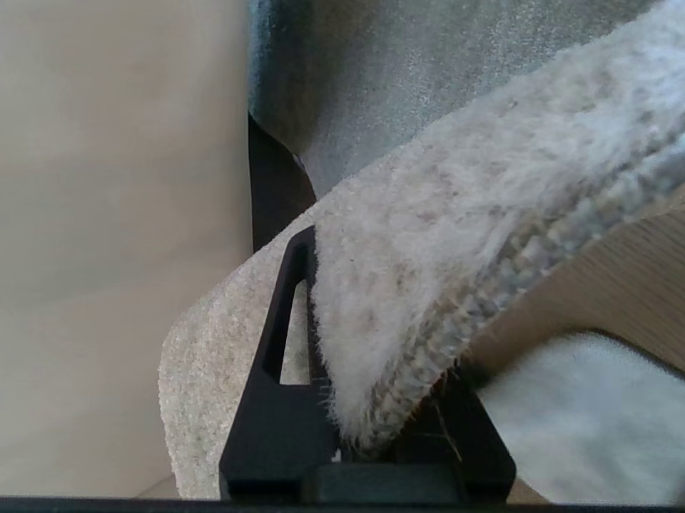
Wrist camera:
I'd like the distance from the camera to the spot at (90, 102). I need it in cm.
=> 24.9
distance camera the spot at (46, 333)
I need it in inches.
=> 11.6
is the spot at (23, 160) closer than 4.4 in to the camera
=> no
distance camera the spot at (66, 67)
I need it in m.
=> 0.232
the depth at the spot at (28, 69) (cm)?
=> 22.2
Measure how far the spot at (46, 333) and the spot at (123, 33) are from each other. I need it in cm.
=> 20.0
